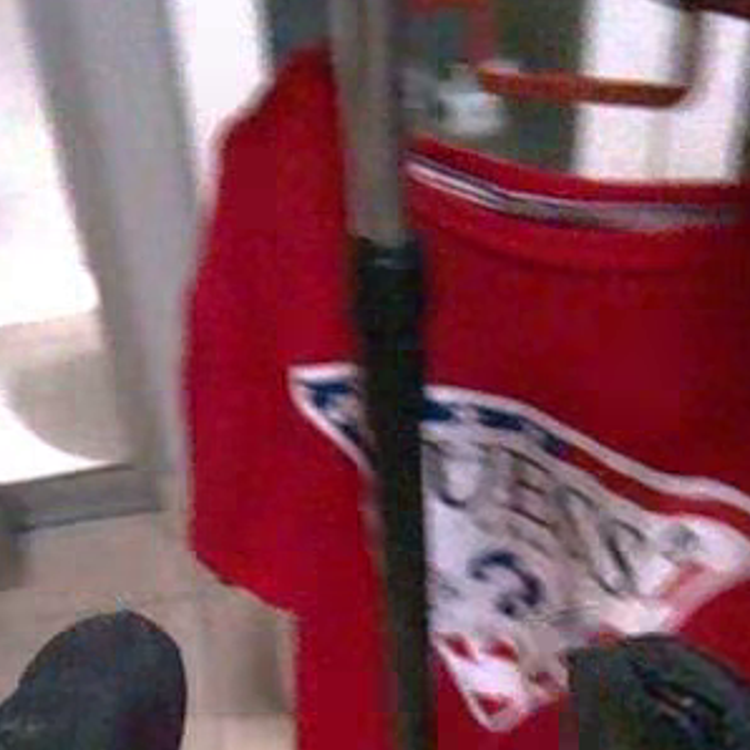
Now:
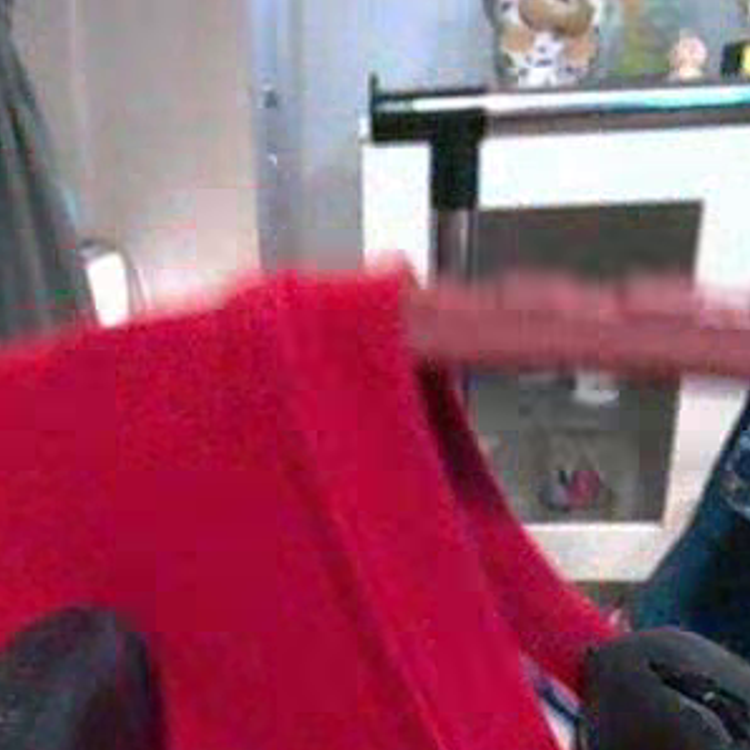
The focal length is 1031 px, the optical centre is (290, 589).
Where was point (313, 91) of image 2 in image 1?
out of view
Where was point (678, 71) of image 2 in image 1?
out of view
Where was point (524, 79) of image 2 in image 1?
out of view
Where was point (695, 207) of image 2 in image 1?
out of view
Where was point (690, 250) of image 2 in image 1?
out of view
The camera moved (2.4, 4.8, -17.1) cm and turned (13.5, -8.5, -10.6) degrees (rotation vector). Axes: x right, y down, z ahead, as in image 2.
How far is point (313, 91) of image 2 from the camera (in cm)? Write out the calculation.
Match in image 1: out of view, so can't triangulate
Depth: about 108.6 cm
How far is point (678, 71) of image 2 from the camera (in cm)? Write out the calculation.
Match in image 1: out of view, so can't triangulate
Depth: about 97.8 cm
